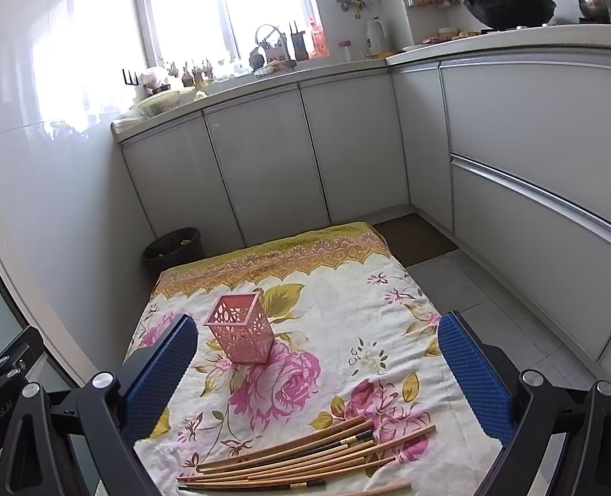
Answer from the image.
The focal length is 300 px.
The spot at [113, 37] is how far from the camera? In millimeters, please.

995 mm.

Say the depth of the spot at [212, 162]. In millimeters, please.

1169 mm.

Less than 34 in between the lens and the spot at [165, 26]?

Nope.

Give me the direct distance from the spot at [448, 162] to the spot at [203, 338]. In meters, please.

0.927 m.

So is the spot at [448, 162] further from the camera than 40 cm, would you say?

Yep.

